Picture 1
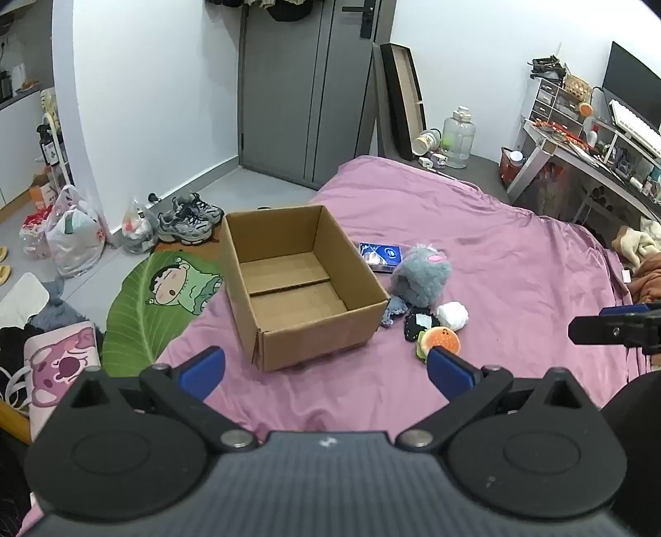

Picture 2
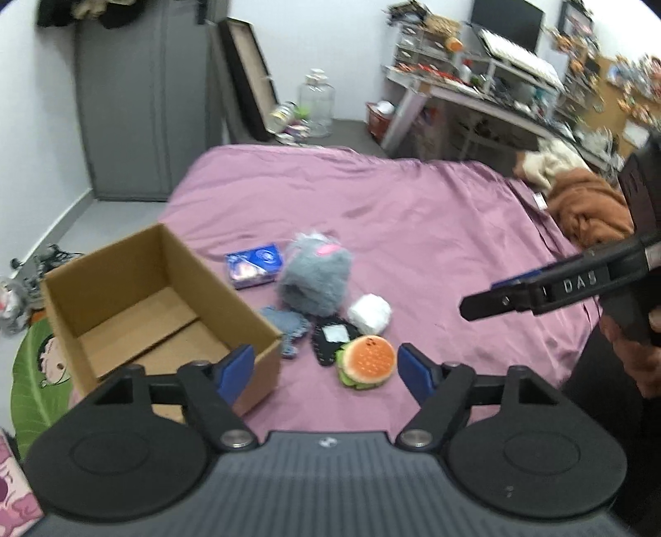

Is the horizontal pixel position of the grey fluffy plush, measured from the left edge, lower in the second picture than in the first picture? yes
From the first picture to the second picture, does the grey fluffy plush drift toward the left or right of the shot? left
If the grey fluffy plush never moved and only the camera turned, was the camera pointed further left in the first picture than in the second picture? yes
